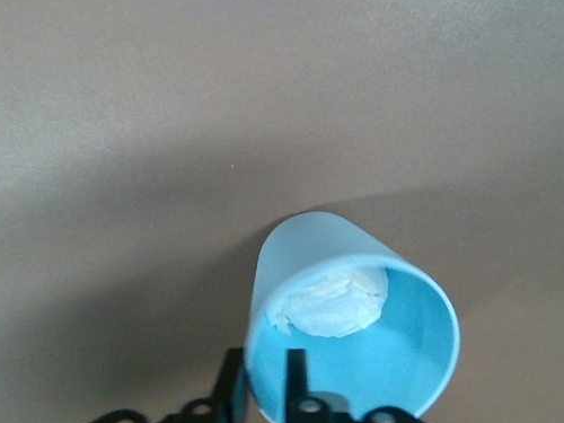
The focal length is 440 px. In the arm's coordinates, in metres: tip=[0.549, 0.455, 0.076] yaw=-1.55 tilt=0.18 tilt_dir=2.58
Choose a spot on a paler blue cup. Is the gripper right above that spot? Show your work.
Paler blue cup: pixel (397, 362)
Spot straight below the gripper: (273, 346)
Error right in the picture ≈ 0.049 m
Error up in the picture ≈ -0.001 m
Picture right, in the arm's axes = (cos(yaw), sin(yaw)) = (cos(-1.55), sin(-1.55)) = (0.021, -1.000)
Picture up, in the arm's axes = (-sin(yaw), cos(yaw)) = (1.000, 0.021)
Move = error right × picture right + error up × picture up = 0.049 × (0.021, -1.000) + (-0.001) × (1.000, 0.021) = (0.000, -0.049) m
Target = tip + move = (0.549, 0.455) + (0.000, -0.049) = (0.549, 0.406) m
Length of the move = √(0.000² + (-0.049)²) = 0.049 m
Lined up (within 0.02 m)? 0.049 ≥ 0.02, so no
